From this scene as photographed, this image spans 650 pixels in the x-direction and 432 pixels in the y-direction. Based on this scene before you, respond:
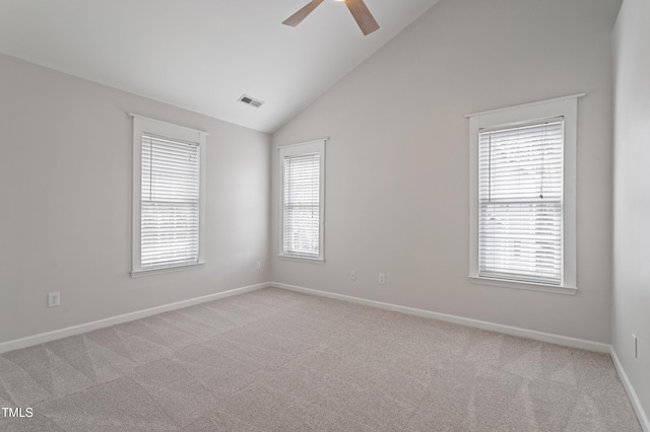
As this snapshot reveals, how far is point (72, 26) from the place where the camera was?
2834mm

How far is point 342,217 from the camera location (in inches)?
182

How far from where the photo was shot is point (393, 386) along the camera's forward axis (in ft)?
7.61

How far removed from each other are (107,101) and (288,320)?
126 inches

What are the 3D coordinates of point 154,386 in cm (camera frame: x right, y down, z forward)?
(-123, 124, 230)

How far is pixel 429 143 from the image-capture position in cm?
384

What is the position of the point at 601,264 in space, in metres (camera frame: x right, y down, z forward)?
(2.52, 0.44, 2.91)

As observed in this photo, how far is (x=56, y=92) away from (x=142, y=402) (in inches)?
120

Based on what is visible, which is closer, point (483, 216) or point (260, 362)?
point (260, 362)

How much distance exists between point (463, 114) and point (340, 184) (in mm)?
1826

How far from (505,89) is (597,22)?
86cm

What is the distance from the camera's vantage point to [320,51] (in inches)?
159

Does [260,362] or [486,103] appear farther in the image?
[486,103]

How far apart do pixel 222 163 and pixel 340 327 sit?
2.89 metres

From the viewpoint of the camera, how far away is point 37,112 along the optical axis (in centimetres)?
304

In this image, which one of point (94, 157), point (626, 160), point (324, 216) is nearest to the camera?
point (626, 160)

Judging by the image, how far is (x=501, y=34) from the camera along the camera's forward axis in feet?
11.1

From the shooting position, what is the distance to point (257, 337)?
325cm

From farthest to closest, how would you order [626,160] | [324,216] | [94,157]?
[324,216], [94,157], [626,160]

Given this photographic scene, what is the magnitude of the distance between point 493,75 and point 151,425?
425cm

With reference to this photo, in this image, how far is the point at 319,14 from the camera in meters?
3.52

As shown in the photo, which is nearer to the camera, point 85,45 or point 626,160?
point 626,160

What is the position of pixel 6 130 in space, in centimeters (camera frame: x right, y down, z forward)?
(-285, -77, 286)
